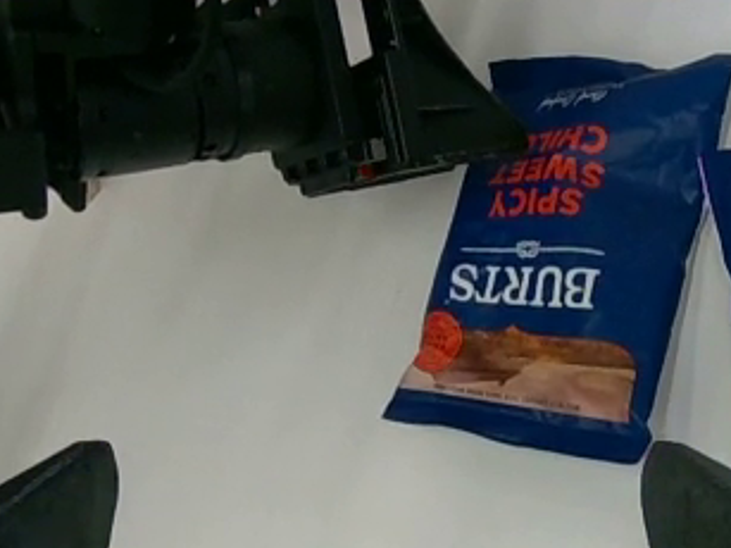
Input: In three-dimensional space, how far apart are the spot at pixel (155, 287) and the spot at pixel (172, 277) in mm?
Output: ~14 millimetres
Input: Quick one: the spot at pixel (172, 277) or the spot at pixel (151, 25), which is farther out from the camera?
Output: the spot at pixel (172, 277)
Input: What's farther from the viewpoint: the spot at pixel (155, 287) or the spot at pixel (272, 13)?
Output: the spot at pixel (155, 287)
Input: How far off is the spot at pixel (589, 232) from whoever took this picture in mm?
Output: ~413 millimetres
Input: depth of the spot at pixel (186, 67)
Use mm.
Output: ~352 millimetres
